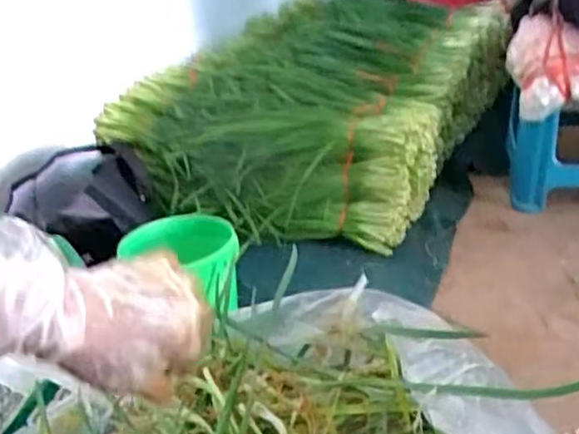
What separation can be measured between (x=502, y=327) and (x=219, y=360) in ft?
2.123

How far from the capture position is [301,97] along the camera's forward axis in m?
1.749

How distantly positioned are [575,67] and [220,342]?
91.9 centimetres

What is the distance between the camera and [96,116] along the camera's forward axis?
165.6 centimetres

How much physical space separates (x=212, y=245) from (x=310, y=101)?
0.650m

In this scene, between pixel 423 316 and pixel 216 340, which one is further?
pixel 216 340

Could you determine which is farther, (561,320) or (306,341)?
(561,320)

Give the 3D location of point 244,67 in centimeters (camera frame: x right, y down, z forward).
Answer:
(-12.3, -41.6, 183.8)

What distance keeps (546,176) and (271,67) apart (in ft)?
2.687

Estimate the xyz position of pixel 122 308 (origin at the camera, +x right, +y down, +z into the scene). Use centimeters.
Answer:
(-9.3, 5.1, 37.2)

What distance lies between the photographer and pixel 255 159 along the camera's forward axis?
1.531 metres

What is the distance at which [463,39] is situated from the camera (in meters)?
1.815

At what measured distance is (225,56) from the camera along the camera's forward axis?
5.980 feet

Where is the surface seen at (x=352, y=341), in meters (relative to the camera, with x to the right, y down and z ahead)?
(0.061, 0.121, 0.637)

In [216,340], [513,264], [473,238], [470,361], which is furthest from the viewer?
[473,238]

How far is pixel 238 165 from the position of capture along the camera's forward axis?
1.543m

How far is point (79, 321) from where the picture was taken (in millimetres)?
354

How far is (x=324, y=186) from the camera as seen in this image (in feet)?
4.758

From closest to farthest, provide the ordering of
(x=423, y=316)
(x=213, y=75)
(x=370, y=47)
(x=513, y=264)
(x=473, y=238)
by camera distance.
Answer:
(x=423, y=316) → (x=513, y=264) → (x=473, y=238) → (x=213, y=75) → (x=370, y=47)

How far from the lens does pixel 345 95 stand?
1.849 meters

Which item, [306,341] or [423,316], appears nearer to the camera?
[423,316]

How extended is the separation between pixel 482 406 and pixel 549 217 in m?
1.047

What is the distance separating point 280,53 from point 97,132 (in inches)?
21.13
